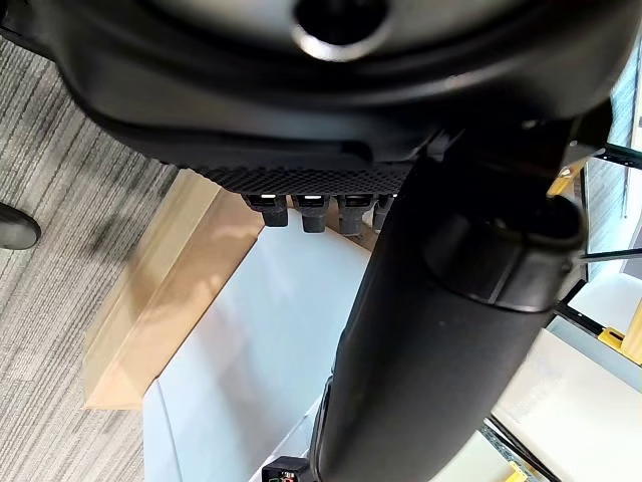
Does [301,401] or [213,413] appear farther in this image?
[213,413]

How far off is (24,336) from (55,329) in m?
0.046

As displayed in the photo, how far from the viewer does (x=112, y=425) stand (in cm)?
72.0

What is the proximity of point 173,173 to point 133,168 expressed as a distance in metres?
0.056

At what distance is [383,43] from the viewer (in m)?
0.039

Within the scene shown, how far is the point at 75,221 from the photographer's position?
49.1cm

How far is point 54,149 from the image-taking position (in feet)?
1.428

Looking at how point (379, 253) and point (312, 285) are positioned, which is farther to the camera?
point (312, 285)

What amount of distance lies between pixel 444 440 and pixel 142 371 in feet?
1.829

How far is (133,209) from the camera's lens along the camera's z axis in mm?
523

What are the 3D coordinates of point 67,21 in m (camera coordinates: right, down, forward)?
(-0.034, -0.029, 0.037)

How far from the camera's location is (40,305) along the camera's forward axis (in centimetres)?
52.5

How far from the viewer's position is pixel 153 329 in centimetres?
46.6

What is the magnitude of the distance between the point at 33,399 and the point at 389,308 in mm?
861

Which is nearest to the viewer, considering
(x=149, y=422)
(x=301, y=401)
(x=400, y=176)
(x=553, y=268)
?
(x=553, y=268)

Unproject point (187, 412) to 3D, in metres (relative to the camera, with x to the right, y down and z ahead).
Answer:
(-0.206, 0.216, 0.420)

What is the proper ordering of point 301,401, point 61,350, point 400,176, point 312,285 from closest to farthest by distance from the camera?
point 400,176 < point 301,401 < point 312,285 < point 61,350

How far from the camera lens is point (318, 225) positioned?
19.0 cm

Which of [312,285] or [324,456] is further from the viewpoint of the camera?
[312,285]

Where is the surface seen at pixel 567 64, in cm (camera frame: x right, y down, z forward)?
(3.0, -2.5, 3.9)

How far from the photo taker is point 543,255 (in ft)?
0.153

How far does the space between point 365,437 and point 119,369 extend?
0.539 metres

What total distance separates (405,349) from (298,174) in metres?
0.047
